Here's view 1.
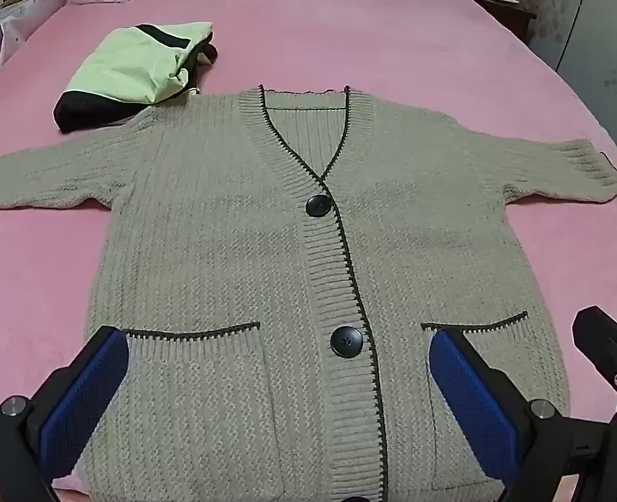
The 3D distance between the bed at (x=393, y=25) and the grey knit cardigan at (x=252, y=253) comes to 82.4 cm.
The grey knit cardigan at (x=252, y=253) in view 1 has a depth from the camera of 37.0 cm.
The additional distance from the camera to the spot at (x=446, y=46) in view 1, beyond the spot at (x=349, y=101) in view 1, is 22.1 cm.
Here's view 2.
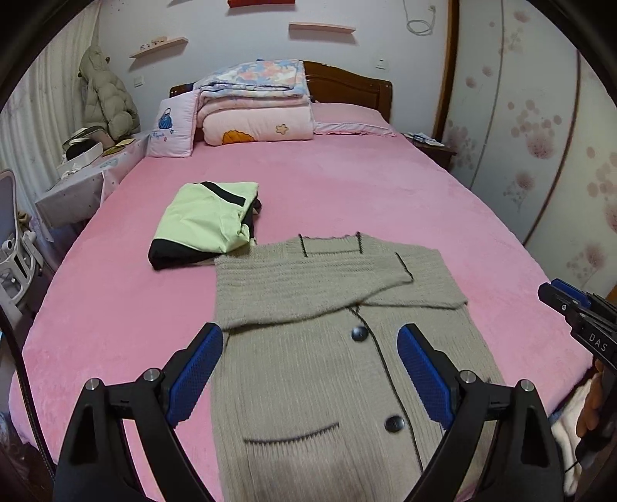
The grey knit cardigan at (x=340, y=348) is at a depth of 36.2 cm.
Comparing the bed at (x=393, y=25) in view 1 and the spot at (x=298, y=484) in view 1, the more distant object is the bed at (x=393, y=25) in view 1.
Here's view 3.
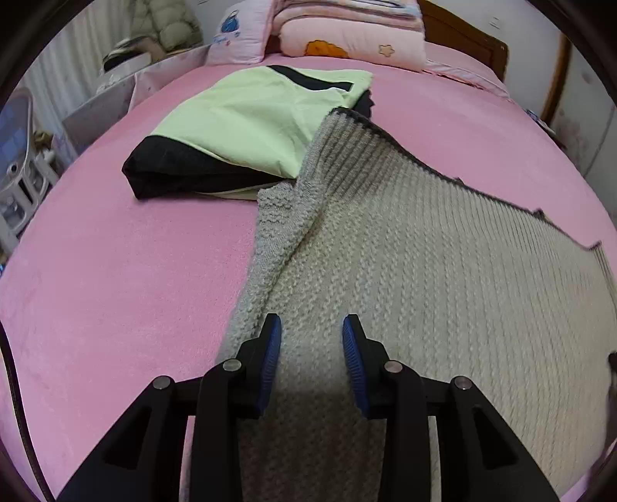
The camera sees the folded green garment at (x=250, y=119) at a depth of 19.8 cm.
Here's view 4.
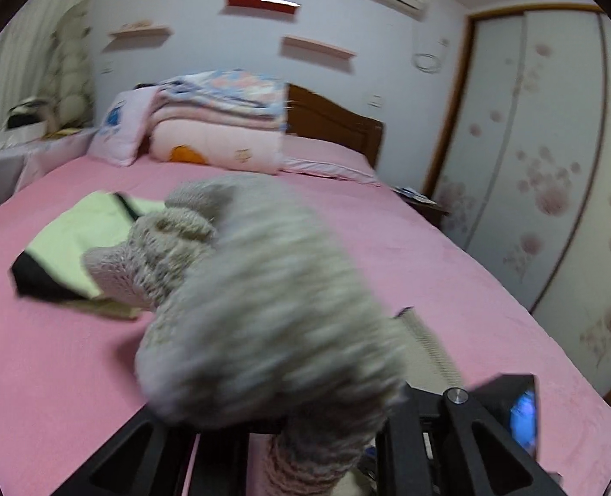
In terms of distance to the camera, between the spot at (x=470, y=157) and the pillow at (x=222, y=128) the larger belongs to the spot at (x=470, y=157).
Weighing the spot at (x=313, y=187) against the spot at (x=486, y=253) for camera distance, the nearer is the spot at (x=313, y=187).
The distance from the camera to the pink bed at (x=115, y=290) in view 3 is 15.2 cm.
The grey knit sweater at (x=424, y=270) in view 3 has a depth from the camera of 13.8 cm.
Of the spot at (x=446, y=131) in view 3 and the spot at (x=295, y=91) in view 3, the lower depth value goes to the spot at (x=295, y=91) in view 3.
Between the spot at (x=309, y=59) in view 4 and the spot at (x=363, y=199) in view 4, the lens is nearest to the spot at (x=363, y=199) in view 4.
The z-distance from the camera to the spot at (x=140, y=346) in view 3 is 12.7 cm.
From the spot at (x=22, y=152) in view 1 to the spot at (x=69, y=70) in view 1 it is 32.5 cm.
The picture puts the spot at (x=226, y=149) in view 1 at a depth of 47.0 cm.
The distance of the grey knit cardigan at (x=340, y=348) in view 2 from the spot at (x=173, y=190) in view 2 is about 81.3 cm.
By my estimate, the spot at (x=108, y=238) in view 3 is 18.6 cm from the camera.
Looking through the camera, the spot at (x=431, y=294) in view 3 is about 12.9 cm away.
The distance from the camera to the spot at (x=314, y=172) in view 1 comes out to 44.9 cm.
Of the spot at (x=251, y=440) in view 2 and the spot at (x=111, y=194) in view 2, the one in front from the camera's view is the spot at (x=251, y=440) in view 2.
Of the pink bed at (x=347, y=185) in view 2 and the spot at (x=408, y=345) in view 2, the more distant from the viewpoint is the pink bed at (x=347, y=185) in view 2.
